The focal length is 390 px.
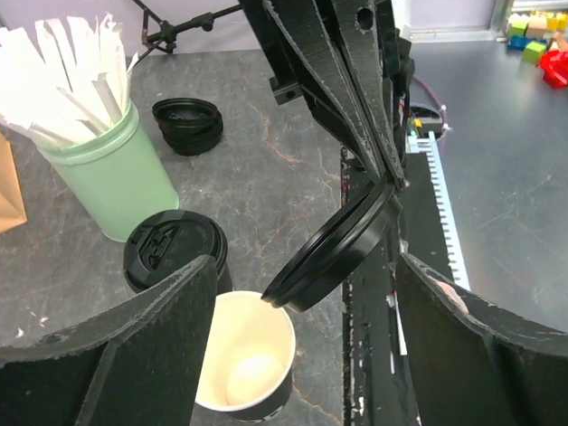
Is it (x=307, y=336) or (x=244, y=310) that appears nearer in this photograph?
(x=244, y=310)

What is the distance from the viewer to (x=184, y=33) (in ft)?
2.640

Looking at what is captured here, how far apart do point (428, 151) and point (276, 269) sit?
280mm

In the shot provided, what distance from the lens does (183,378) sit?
0.109 m

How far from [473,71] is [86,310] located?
694 millimetres

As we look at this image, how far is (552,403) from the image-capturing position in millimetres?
52

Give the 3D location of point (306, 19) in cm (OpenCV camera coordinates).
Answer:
(1.0, -8.7, 17.5)

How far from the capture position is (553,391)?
0.050m

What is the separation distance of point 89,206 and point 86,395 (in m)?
0.448

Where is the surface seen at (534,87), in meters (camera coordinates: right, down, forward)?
(0.412, -0.207, 0.613)

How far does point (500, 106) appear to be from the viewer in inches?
23.29

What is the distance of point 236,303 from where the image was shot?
0.319m

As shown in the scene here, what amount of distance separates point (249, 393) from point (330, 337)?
0.094 metres

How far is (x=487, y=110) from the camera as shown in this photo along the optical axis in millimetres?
589

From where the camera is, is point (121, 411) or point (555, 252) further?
point (555, 252)

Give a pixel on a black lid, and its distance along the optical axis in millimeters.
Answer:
(340, 250), 161 millimeters

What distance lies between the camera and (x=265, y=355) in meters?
0.381

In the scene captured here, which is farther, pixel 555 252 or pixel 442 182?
pixel 442 182
